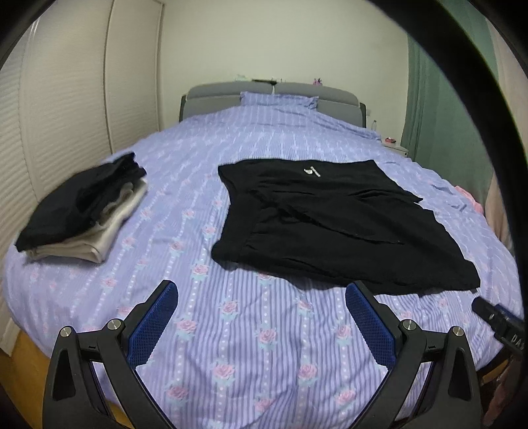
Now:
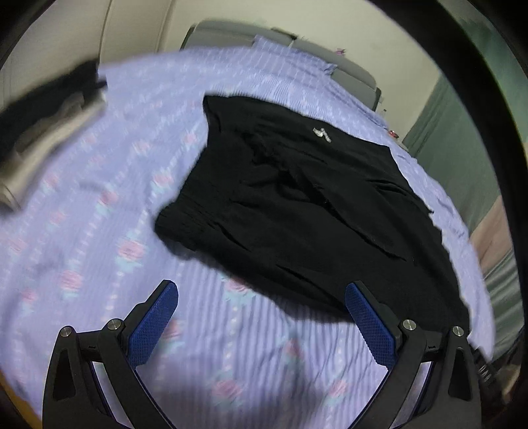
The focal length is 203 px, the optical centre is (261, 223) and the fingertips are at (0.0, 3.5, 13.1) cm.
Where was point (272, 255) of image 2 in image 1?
[280, 254]
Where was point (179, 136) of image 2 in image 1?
[211, 201]
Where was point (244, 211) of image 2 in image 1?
[261, 236]
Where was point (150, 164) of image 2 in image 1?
[197, 222]
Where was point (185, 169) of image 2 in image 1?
[221, 221]
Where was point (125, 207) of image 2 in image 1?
[189, 248]
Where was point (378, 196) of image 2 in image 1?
[359, 204]
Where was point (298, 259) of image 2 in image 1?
[296, 253]
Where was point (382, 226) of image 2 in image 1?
[362, 224]
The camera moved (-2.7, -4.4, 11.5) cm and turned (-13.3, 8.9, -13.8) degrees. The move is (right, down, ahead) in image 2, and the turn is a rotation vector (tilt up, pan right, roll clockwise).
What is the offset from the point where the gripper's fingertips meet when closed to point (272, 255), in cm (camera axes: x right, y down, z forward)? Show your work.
In image 1: (280, 254)
Lens distortion: small
Corrected for the turn = (280, 254) rotated by (13.3, -8.9, 13.8) degrees = (246, 207)
Shift in y = 207 - 255 = -48 px
Pixels from centre = 207 - 223 = -16 px
Depth = (focal length * move down - pixels from centre * move ahead) / shift = (203 * (-4.4) - (-16) * 11.5) / (-48) = (-893.2 - (-184)) / (-48) = -709.2 / (-48) = 14.8 cm
Right of the camera = (x - centre x) * depth / focal length = (272 - 261) * 14.8 / 203 = 0.8 cm
Down from the camera = (y - centre y) * depth / focal length = (255 - 223) * 14.8 / 203 = 2.3 cm
Offset = (right, down, depth) - fingertips = (0.8, 2.3, 14.8) - (0.0, 3.5, 13.1) = (0.8, -1.2, 1.7) cm
Between the fingers? no
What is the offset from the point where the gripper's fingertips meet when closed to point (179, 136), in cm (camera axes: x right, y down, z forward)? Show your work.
In image 1: (211, 201)
Lens distortion: too large to triangulate
Estimated depth ~ 22.8 cm
Right of the camera ~ -10.6 cm
Down from the camera ~ -11.3 cm
Offset = (right, down, depth) - fingertips = (-10.6, -11.3, 22.8) - (0.0, 3.5, 13.1) = (-10.6, -14.8, 9.7) cm
Between the fingers? no
